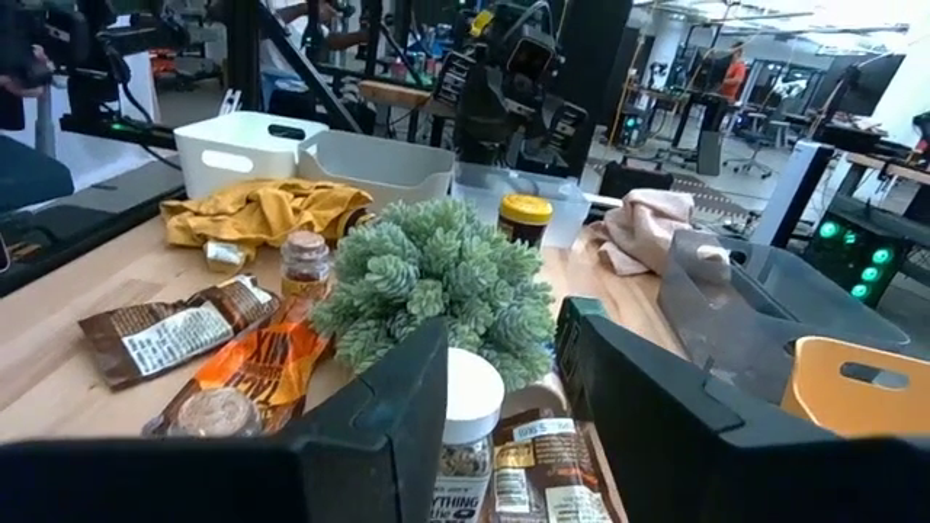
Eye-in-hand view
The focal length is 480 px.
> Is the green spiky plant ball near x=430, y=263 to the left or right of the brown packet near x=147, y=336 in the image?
Right
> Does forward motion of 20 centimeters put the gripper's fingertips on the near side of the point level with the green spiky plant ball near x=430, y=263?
No
